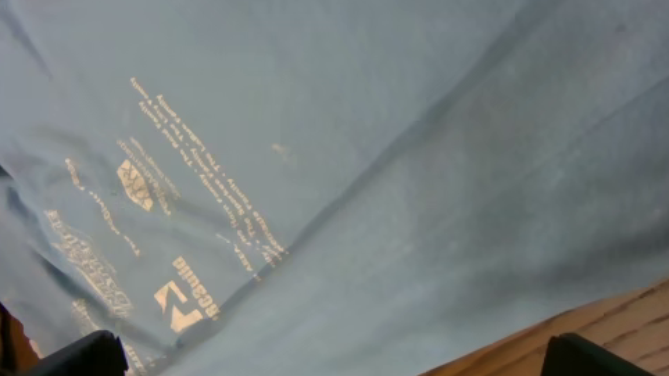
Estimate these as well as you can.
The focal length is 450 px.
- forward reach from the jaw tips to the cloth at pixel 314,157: 14.5 centimetres
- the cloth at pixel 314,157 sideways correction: left 1.1 centimetres
